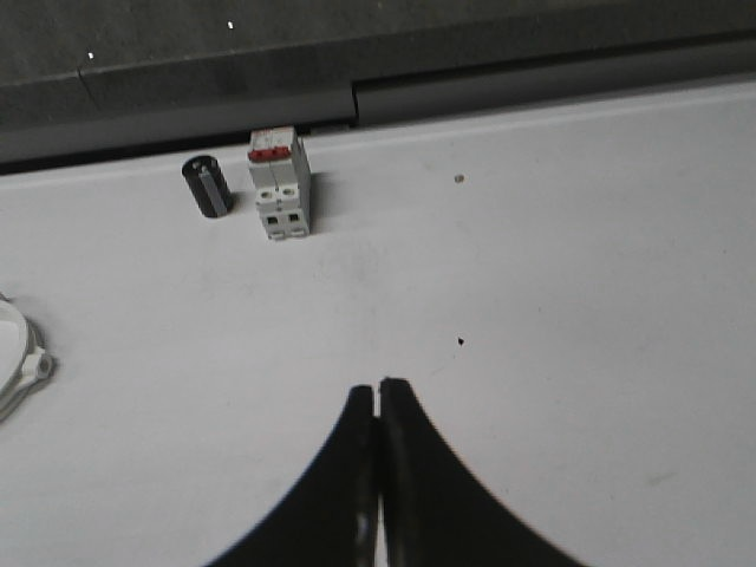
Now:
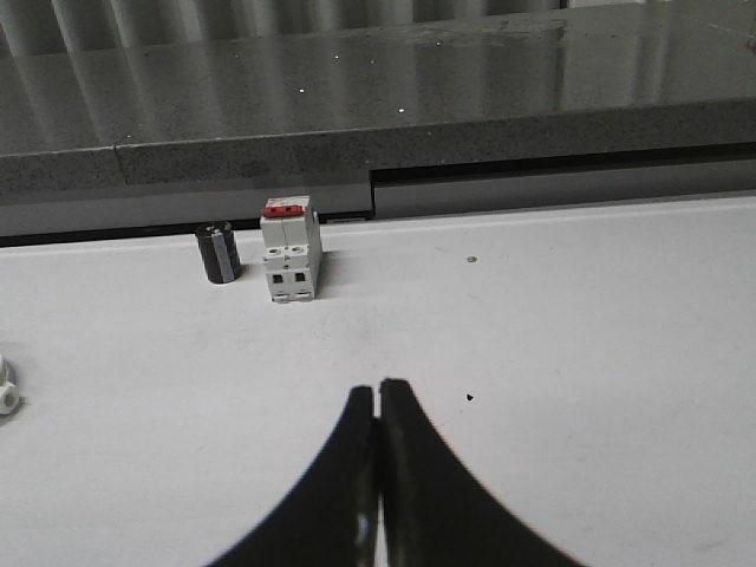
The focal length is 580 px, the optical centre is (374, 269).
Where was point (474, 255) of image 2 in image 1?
[461, 173]
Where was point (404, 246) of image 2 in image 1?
[392, 162]
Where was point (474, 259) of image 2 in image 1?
[461, 178]
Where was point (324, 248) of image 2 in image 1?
[311, 171]
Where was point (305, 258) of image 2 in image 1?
[296, 200]
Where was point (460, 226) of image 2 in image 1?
[446, 132]
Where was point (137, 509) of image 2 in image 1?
[184, 466]
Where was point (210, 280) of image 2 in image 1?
[204, 214]
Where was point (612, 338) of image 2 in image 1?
[591, 269]
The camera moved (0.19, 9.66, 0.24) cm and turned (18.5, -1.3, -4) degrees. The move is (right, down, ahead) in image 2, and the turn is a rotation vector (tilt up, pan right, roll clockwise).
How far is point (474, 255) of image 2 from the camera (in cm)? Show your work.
In image 1: (461, 173)
Lens distortion: small
Without the rotation = (461, 173) rotated by (-18.5, 1.3, 4) degrees = (475, 369)
Shift in y = 369 - 255 = 114 px
Pixels from centre = 369 - 269 = 100 px
Depth = (focal length · move down - pixels from centre · move ahead) / shift = (580 · 9.66 - 100 · 0.24) / 114 = (5602.8 - 24) / 114 = 5578.8 / 114 = 48.9 cm
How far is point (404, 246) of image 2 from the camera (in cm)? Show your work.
In image 1: (392, 162)
Lens distortion: small
Without the rotation = (392, 162) rotated by (-18.5, 1.3, 4) degrees = (406, 353)
Shift in y = 353 - 246 = 107 px
Pixels from centre = 353 - 269 = 84 px
Depth = (focal length · move down - pixels from centre · move ahead) / shift = (580 · 9.66 - 84 · 0.24) / 107 = (5602.8 - 20.16) / 107 = 5582.64 / 107 = 52.2 cm
